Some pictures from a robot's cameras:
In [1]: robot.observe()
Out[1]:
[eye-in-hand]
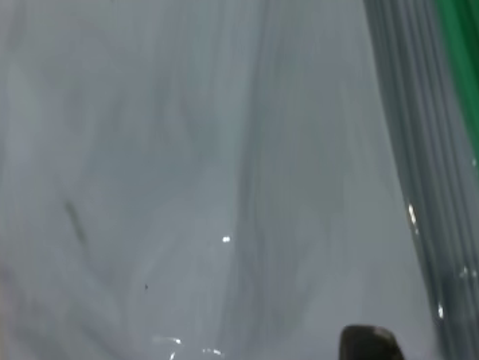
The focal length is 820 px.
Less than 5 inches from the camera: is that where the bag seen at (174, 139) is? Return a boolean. False
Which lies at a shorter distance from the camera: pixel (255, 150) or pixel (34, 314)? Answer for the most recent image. pixel (255, 150)
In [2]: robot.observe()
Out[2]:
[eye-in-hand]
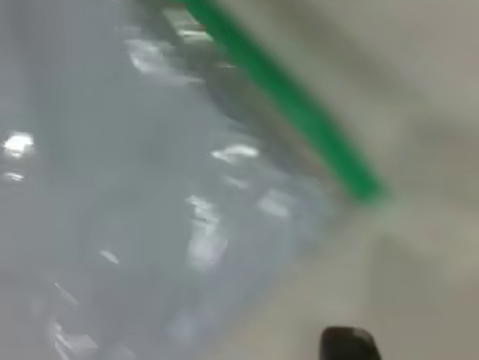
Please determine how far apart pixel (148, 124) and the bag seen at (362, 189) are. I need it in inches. 3.1
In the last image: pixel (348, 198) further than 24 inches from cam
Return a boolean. False
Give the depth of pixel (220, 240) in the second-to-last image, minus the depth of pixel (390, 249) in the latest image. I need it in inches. -2.3
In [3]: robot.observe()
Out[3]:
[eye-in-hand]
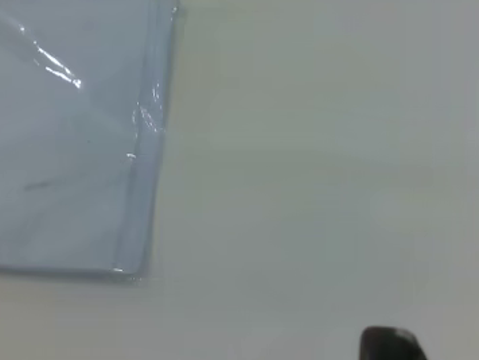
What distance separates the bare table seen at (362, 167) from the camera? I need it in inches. 21.8
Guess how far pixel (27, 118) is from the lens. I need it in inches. 22.0
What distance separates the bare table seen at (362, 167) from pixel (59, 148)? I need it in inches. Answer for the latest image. 8.0
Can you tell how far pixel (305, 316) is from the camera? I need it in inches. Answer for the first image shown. 8.3
